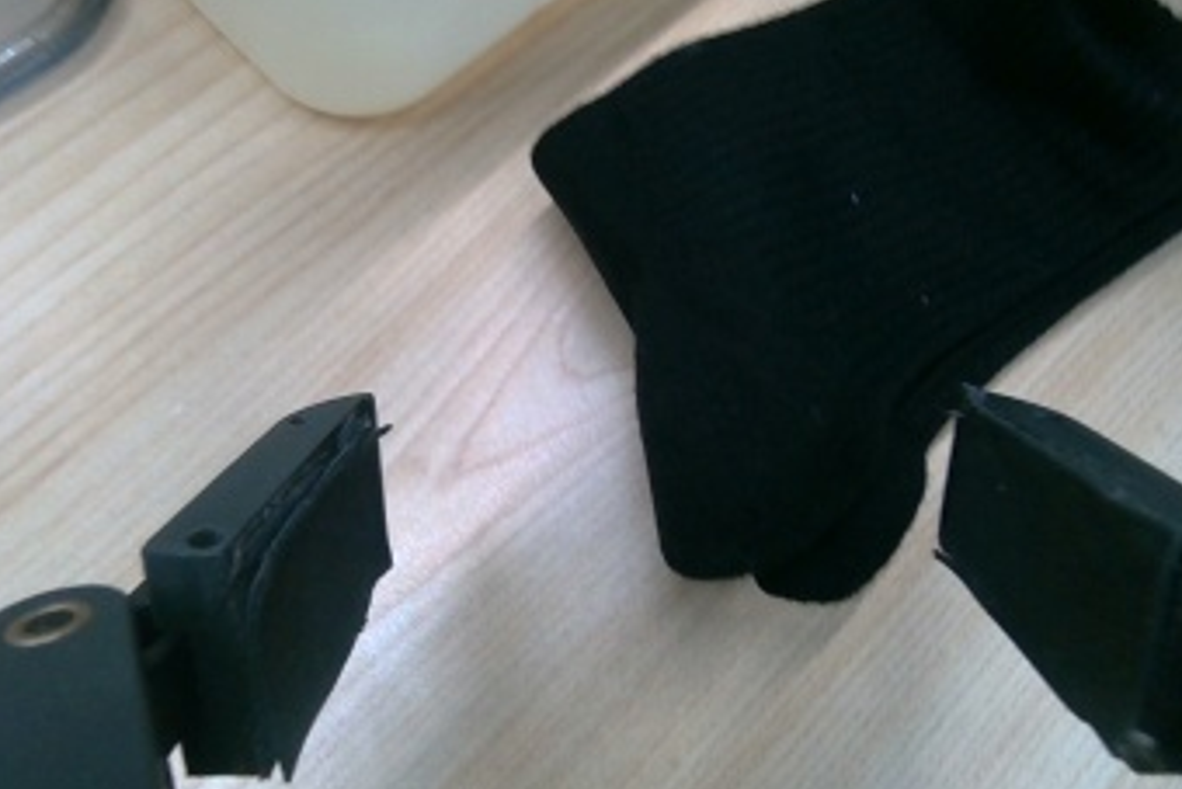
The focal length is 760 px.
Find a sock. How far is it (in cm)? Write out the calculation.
Pixel: (891, 272)
Opposite edges: (696, 43), (1013, 355)
Apparent size = sqrt((1013 - 696)^2 + (355 - 43)^2) = 445 px
Actual size: about 8.6 cm
Distance from the camera = focal length * actual size / apparent size = 760 * 8.6 / 445 = 14.7 cm
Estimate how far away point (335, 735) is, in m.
0.131
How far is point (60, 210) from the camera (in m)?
0.166
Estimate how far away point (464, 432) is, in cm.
14.9
